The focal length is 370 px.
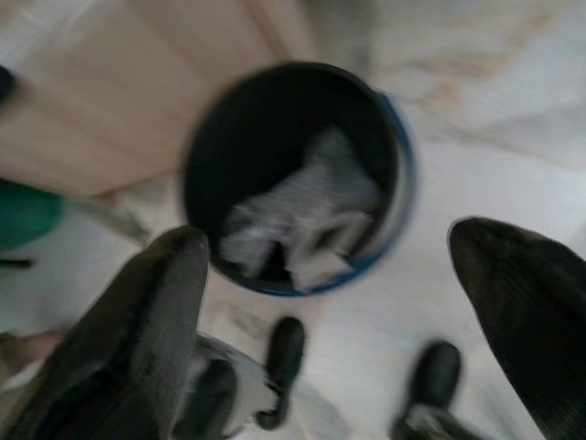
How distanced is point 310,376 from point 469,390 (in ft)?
0.868

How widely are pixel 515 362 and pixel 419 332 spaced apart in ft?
1.951

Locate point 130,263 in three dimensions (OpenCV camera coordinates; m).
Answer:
(-0.033, 0.010, 0.076)

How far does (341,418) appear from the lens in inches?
25.35

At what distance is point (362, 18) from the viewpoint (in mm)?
858

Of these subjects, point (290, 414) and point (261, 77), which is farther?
point (290, 414)

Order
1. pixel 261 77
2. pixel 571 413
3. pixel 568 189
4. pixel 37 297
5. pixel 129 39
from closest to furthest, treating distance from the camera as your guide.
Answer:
pixel 571 413 → pixel 129 39 → pixel 261 77 → pixel 568 189 → pixel 37 297

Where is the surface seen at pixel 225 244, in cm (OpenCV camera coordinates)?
(-9.1, 3.8, 50.5)

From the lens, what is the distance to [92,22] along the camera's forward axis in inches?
14.82

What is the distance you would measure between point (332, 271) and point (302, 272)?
3.6 cm

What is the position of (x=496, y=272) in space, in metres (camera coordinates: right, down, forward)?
(0.044, 0.012, 0.079)

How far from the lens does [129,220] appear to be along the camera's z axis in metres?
0.894

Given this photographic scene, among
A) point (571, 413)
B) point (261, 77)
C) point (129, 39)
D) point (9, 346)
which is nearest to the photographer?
point (571, 413)

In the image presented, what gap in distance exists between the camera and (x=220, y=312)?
0.762 m

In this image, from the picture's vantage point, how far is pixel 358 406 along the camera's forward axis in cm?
63.8

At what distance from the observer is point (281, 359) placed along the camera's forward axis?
64.8cm

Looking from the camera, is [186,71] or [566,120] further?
[566,120]

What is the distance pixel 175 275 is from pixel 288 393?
64.8 cm

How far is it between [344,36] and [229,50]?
508mm

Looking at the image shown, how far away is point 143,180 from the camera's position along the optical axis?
0.899m

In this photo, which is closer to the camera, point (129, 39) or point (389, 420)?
point (129, 39)

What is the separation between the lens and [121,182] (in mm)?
847

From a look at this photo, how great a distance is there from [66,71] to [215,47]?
182 millimetres
